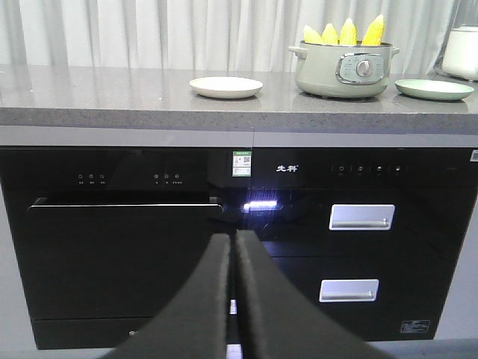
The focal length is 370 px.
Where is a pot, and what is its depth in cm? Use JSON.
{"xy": [344, 71], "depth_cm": 91.0}
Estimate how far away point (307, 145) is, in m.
0.89
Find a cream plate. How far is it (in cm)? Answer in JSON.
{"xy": [452, 93], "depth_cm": 95.8}
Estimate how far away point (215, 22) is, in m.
1.37
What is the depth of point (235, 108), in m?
0.86
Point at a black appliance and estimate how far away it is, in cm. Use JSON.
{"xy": [362, 226], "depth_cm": 98.5}
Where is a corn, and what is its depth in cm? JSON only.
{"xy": [376, 30], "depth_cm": 101.1}
